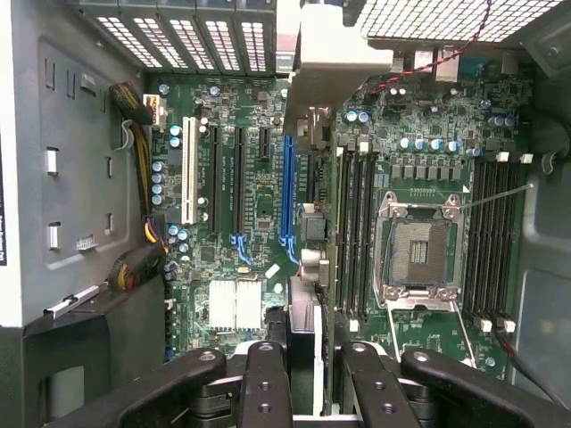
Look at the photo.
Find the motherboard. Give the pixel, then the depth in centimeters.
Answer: (242,215), 29.5 centimeters
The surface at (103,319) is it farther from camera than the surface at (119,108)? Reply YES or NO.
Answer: NO
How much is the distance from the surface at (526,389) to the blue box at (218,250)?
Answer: I don't see the blue box anywhere in the frame.
